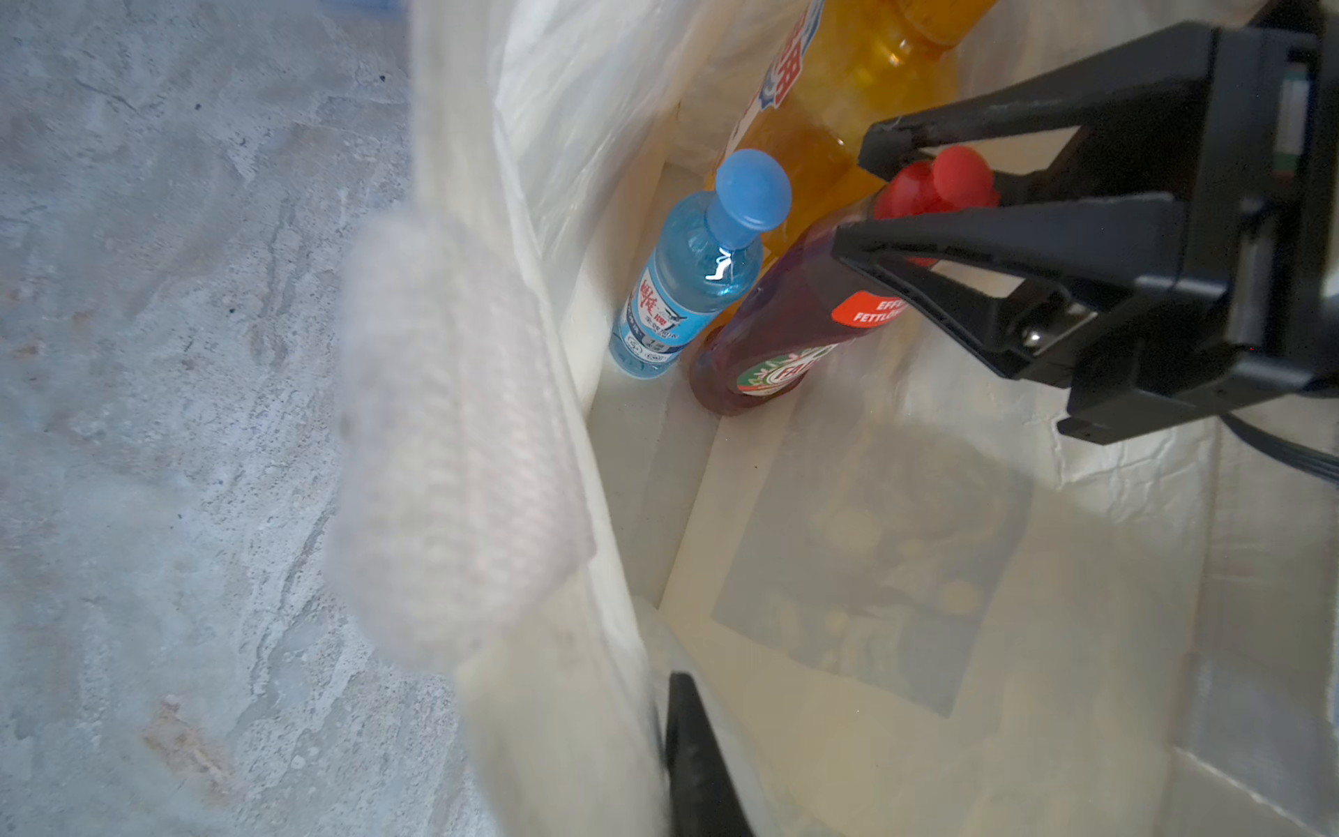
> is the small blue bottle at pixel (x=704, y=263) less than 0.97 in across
No
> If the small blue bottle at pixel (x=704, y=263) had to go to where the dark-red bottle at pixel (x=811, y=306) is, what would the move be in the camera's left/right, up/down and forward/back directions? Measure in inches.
1.6 right, then 0.8 down, then 0.7 back
